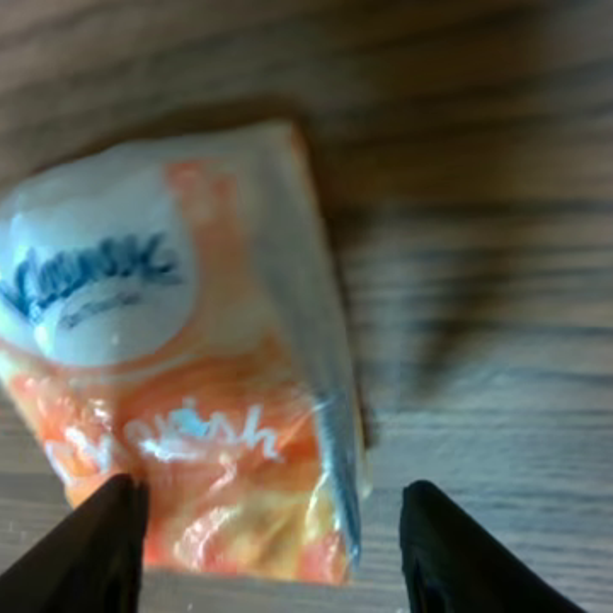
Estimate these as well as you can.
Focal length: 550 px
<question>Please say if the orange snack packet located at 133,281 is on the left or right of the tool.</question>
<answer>left</answer>
